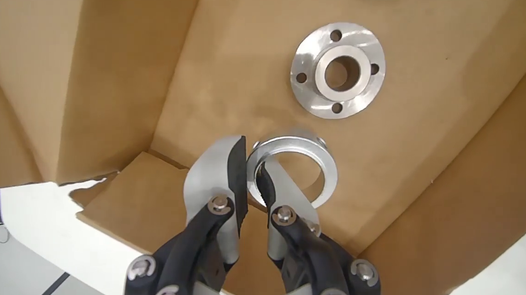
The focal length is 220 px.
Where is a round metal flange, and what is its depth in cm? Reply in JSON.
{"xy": [348, 44], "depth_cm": 12.6}
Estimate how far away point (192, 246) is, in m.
0.073
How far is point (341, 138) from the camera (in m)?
0.154
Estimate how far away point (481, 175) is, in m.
0.127
